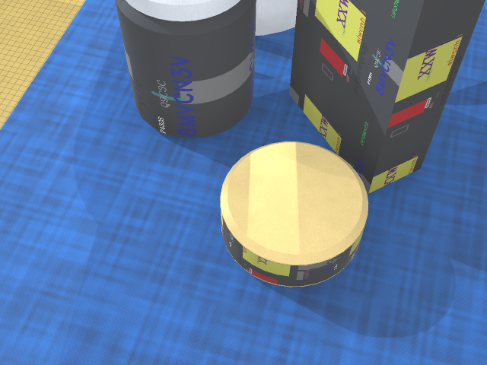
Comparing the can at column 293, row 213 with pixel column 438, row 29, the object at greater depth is the can at column 293, row 213.
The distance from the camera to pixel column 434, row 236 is 395 mm.
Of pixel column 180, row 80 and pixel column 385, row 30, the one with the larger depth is pixel column 180, row 80.
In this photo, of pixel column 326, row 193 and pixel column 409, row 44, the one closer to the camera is pixel column 409, row 44.
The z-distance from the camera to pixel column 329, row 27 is 372 mm.
